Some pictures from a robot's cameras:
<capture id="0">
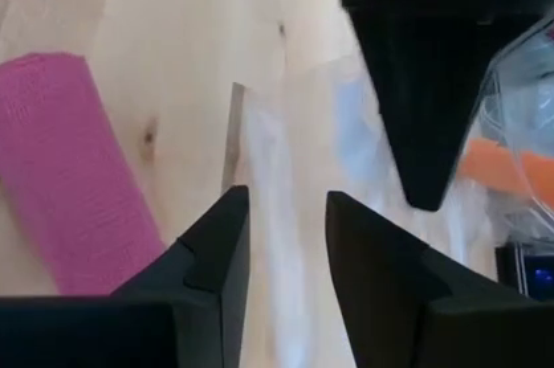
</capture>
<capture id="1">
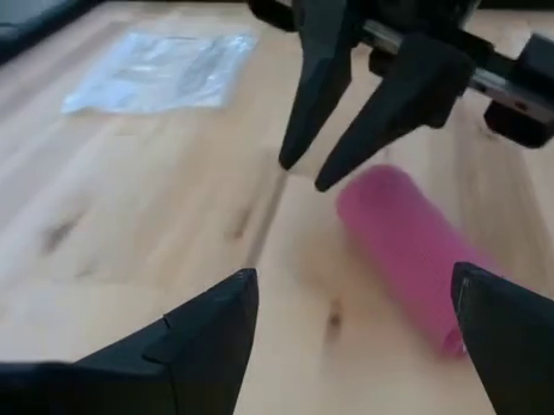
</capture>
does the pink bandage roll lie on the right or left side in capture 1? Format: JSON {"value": "right"}
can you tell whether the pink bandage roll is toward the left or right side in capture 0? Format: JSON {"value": "left"}
